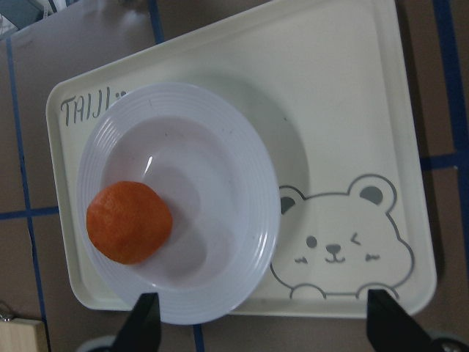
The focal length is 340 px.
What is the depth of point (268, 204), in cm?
28.6
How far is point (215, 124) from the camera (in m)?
0.311
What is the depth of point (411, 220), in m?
0.253
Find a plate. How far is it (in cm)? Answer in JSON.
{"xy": [171, 137], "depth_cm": 34.0}
